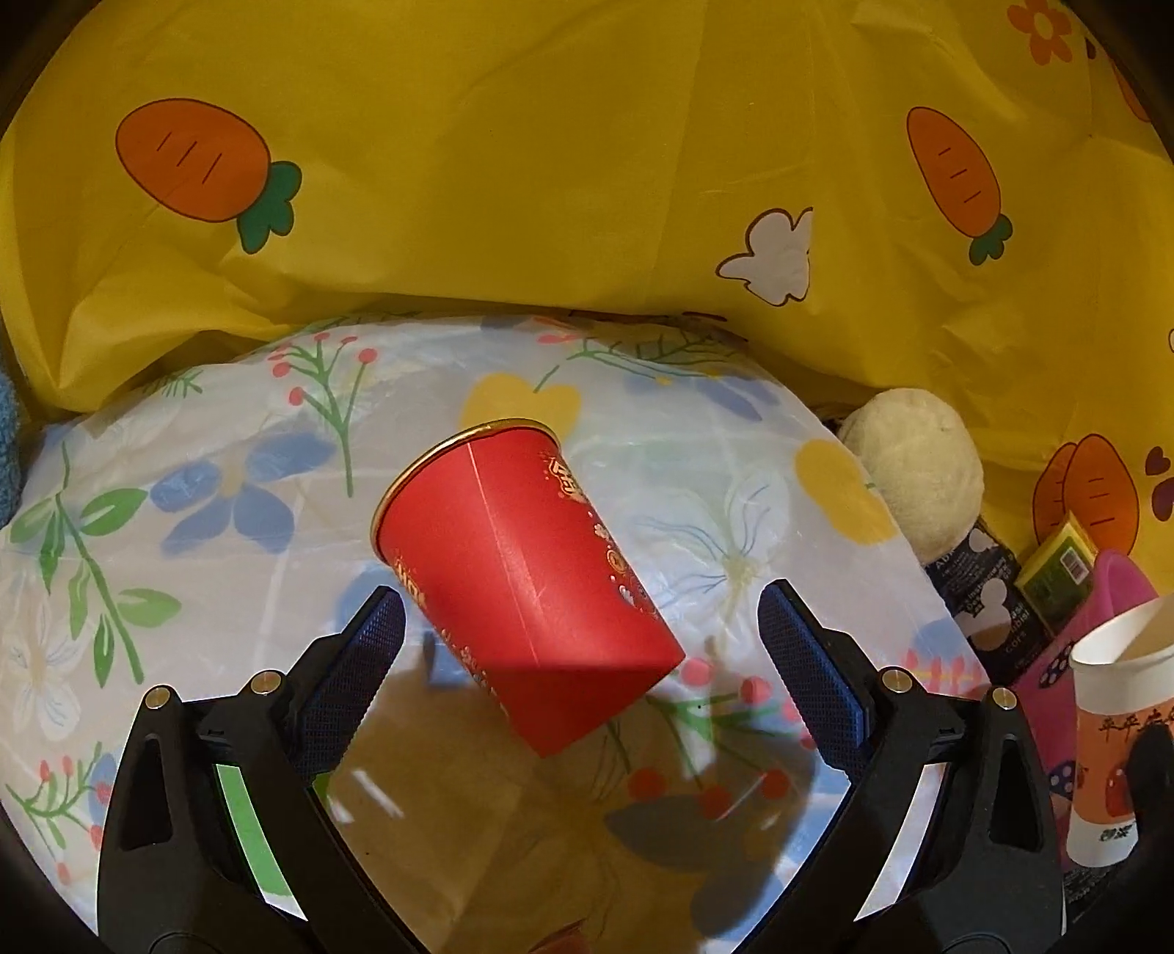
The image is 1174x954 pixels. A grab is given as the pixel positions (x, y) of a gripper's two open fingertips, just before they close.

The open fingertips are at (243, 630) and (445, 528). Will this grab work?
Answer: No

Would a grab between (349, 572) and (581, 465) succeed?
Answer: Yes

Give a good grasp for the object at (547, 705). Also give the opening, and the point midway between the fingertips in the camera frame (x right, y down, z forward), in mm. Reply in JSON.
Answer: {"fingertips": [[412, 660], [633, 546]], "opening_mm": 78, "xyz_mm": [-14, 39, 126]}

